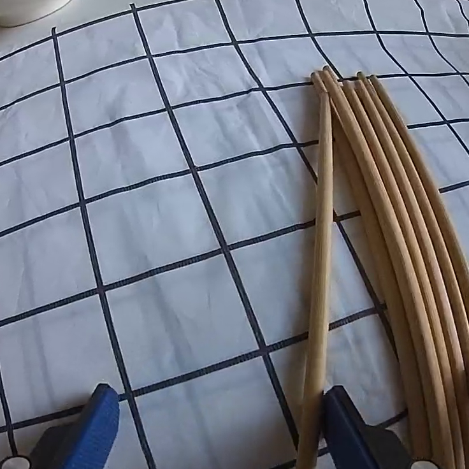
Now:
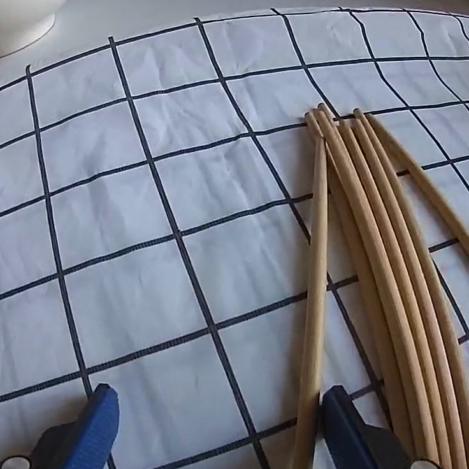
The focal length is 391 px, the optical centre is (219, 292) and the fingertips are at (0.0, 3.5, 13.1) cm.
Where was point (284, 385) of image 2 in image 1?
[294, 303]
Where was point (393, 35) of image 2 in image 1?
[395, 11]
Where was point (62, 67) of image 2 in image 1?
[86, 28]
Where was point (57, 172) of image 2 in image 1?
[81, 118]
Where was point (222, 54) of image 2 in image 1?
[235, 21]
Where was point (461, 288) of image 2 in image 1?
[459, 228]
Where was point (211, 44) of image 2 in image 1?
[225, 13]
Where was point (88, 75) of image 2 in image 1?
[110, 36]
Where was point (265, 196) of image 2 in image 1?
[274, 140]
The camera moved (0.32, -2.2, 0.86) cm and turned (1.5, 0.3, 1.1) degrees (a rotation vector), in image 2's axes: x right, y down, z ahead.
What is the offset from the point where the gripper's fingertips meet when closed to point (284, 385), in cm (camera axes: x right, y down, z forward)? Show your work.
Match in image 1: (294, 303)
Lens distortion: small
With the camera's turn undone = (294, 303) rotated by (-1.5, -0.3, -1.1) degrees = (292, 312)
Disparity in y = 312 - 385 = -73 px
Pixels from centre = 312 - 292 = 20 px
Depth = (focal length * move down - pixels from centre * move ahead) / disparity = (391 * (-2.2) - 20 * 0.86) / (-73) = (-860.2 - 17.2) / (-73) = -877.4 / (-73) = 12.0 cm
Right of the camera ≈ 2.1 cm
Down from the camera ≈ 3.0 cm
From the fingertips = (right, down, depth) - fingertips = (2.1, 3.0, 12.0) - (0.0, 3.5, 13.1) = (2.1, -0.5, -1.1) cm
Is that point where the fingertips would close? maybe
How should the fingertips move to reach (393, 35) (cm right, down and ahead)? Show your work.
Match in image 1: (395, 11)
Lens distortion: too large to triangulate
Depth by eye ≈ 17.1 cm
Right of the camera ≈ 9.9 cm
Down from the camera ≈ -14.6 cm
From the fingertips = (right, down, depth) - fingertips = (9.9, -14.6, 17.1) - (0.0, 3.5, 13.1) = (9.9, -18.1, 4.0) cm
Is that point where the fingertips would close? no
